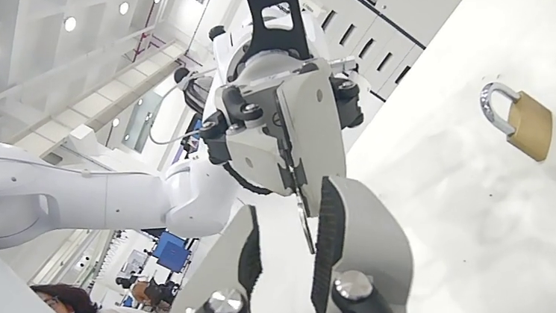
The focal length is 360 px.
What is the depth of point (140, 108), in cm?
630.2
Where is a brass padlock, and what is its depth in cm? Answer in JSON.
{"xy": [522, 119], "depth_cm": 25.2}
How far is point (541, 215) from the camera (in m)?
0.240
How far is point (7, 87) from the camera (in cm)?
441.1
